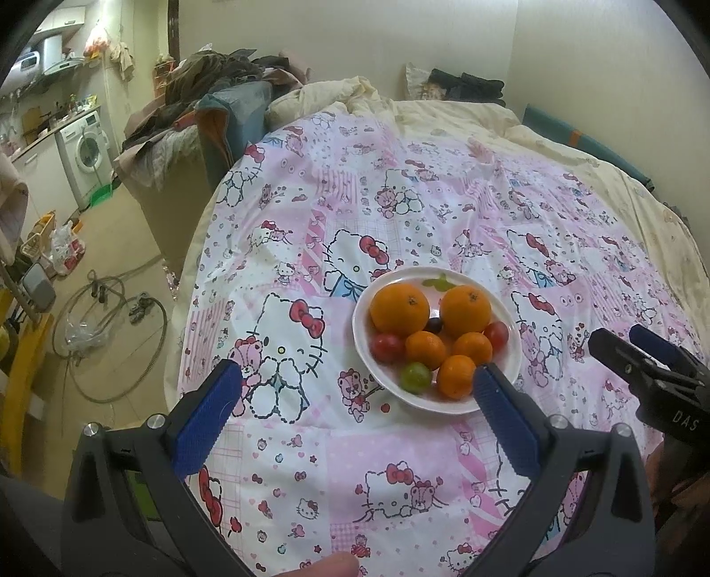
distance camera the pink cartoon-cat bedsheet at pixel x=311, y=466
about 18.2 cm

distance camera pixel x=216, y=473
about 16.4 cm

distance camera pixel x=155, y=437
about 5.2 cm

